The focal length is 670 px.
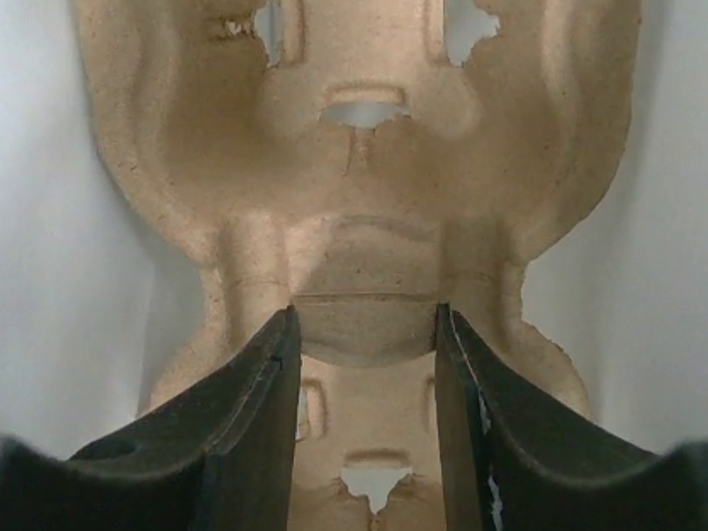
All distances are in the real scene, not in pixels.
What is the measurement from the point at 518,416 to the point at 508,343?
0.060 meters

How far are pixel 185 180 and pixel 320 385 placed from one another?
5.4cm

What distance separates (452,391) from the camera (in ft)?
0.379

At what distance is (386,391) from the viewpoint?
151 mm

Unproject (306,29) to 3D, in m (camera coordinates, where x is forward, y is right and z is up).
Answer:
(0.140, -0.010, 0.050)

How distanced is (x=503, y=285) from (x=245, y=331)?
5.6cm

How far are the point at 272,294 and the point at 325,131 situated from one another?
0.122 ft

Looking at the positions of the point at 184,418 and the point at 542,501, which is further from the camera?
the point at 184,418

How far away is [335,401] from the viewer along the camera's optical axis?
0.498 feet

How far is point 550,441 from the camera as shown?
7.7 cm

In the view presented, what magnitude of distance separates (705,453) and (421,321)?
110 millimetres

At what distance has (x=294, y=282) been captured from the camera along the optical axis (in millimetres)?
141

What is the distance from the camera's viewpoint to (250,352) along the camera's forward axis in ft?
0.379

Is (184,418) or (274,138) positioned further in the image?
(274,138)

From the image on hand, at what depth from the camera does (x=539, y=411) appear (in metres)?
0.089

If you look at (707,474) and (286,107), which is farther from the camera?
(286,107)

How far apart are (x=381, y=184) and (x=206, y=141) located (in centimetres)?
3.9

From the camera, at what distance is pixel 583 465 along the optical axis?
0.221ft

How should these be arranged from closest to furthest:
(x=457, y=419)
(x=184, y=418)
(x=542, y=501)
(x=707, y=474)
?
(x=707, y=474)
(x=542, y=501)
(x=184, y=418)
(x=457, y=419)

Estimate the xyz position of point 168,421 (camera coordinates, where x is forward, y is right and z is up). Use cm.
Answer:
(8.7, -2.4, -2.0)

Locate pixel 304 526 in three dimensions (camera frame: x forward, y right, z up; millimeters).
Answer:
(148, -11, -57)

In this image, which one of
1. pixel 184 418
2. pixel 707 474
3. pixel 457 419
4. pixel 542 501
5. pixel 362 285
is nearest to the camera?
pixel 707 474

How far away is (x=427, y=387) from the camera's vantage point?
5.96 inches
